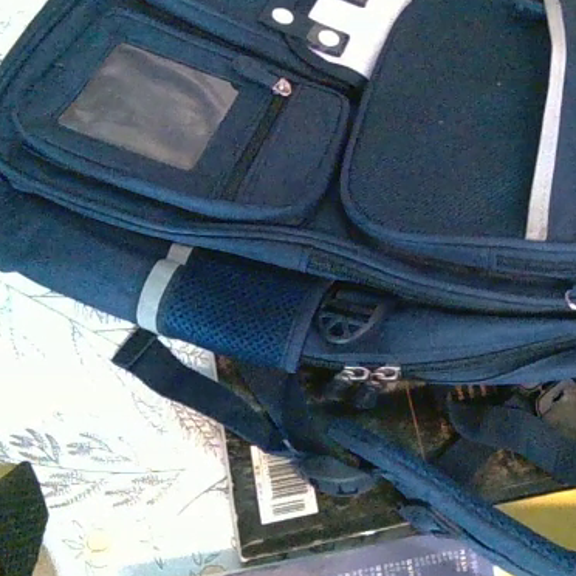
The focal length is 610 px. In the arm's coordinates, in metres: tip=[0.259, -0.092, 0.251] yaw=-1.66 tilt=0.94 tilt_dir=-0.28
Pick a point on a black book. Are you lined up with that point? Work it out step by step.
Black book: at (355, 521)
Spot straight below the gripper: (215, 547)
Gap right in the image ≈ 0.068 m
Gap up in the image ≈ 0.011 m
Image right, in the arm's axes = (cos(yaw), sin(yaw)) = (cos(-1.66), sin(-1.66)) = (-0.089, -0.996)
Image up, in the arm's axes = (-sin(yaw), cos(yaw)) = (0.996, -0.089)
Move = gap right · image right + gap up · image up = 0.068 · (-0.089, -0.996) + 0.011 · (0.996, -0.089) = (0.005, -0.069) m
New position = tip + move = (0.259, -0.092) + (0.005, -0.069) = (0.264, -0.161) m
Length of the move = √(0.005² + (-0.069)²) = 0.069 m
Lined up (within 0.02 m)? 0.069 ≥ 0.02, so no
